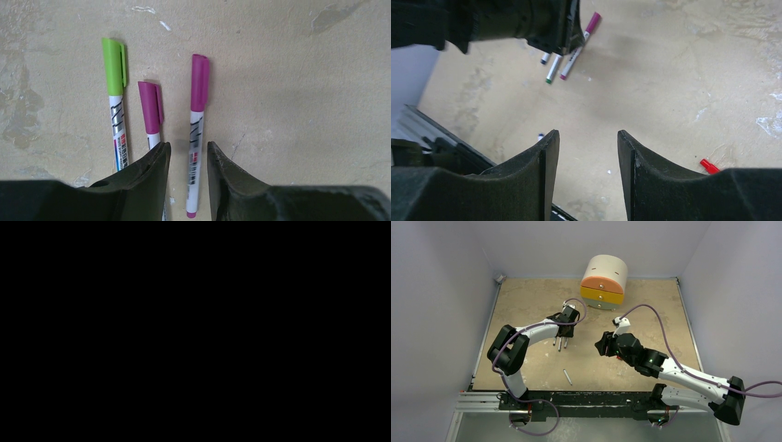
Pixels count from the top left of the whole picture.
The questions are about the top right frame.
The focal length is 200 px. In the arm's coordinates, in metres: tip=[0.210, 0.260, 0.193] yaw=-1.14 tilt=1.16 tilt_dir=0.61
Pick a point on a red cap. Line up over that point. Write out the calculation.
Red cap: pixel (709, 166)
Where the gripper would land: (634, 146)
Gap right in the image ≈ 0.099 m
Gap up in the image ≈ -0.028 m
Image right, in the arm's axes = (cos(yaw), sin(yaw)) = (cos(-1.14), sin(-1.14)) = (0.418, -0.909)
Image up, in the arm's axes = (-sin(yaw), cos(yaw)) = (0.909, 0.418)
Move = gap right × image right + gap up × image up = 0.099 × (0.418, -0.909) + (-0.028) × (0.909, 0.418) = (0.016, -0.102) m
Goal = tip + move = (0.210, 0.260) + (0.016, -0.102) = (0.226, 0.158) m
Distance to move = √(0.016² + (-0.102)²) = 0.103 m
Already lined up (within 0.02 m)? 0.103 ≥ 0.02, so no
